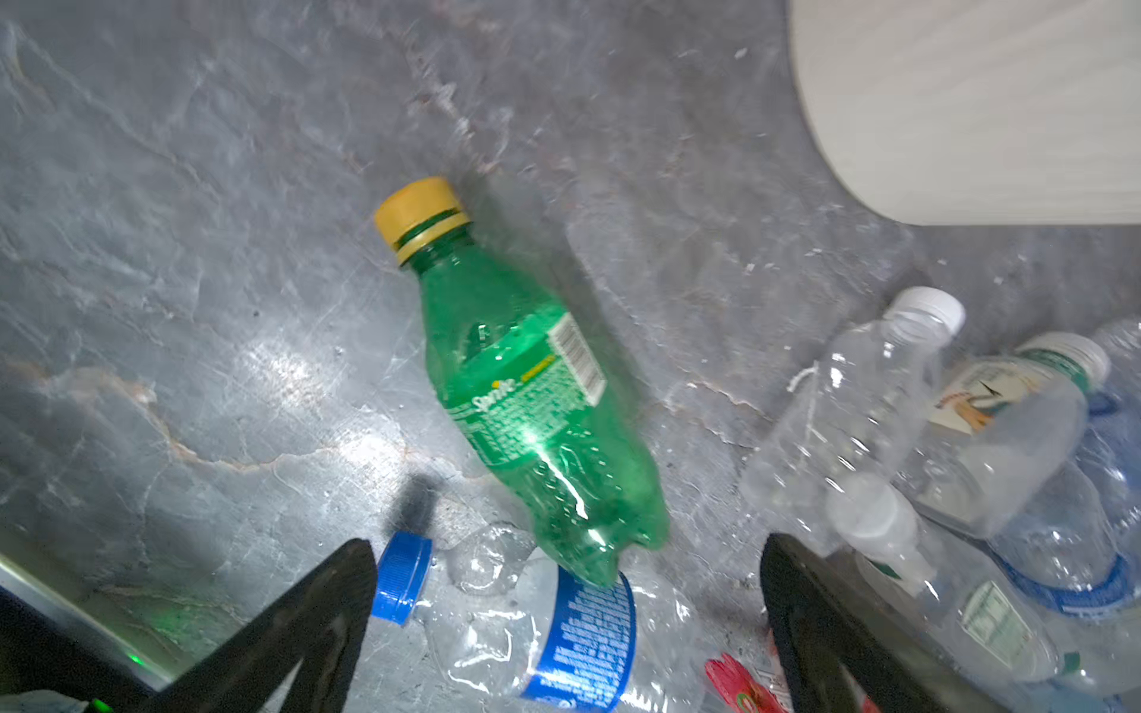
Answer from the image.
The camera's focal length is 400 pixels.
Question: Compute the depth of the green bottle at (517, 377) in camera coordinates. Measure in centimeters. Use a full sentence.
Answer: In camera coordinates, the green bottle at (517, 377) has a depth of 14.3 cm.

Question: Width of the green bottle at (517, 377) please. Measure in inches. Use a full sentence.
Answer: The green bottle at (517, 377) has a width of 2.2 in.

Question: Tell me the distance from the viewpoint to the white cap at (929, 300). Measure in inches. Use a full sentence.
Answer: Relative to the camera, the white cap at (929, 300) sits at a depth of 9.1 in.

